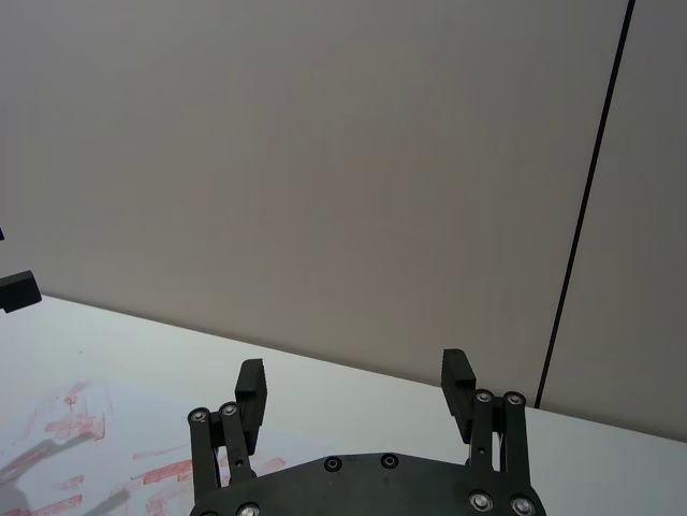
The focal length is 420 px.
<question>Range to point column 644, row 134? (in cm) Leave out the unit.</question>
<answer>36.5</answer>
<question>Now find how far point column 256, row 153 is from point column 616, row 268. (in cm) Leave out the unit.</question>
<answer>38.7</answer>
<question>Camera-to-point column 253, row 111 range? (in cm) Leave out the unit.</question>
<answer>45.9</answer>
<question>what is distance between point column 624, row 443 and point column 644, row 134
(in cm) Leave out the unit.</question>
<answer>28.6</answer>
